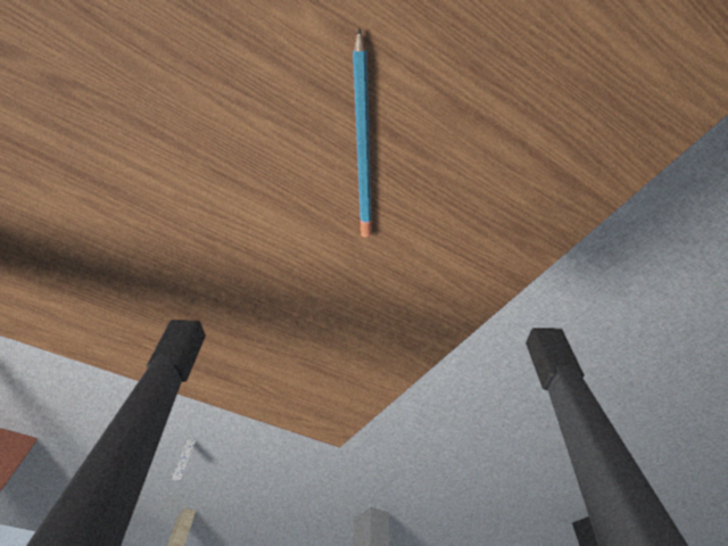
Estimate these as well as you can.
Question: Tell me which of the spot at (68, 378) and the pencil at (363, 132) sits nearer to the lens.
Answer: The pencil at (363, 132).

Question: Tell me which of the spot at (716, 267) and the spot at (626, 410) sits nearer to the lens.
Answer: The spot at (716, 267).

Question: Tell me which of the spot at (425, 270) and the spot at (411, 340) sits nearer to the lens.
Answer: The spot at (425, 270).

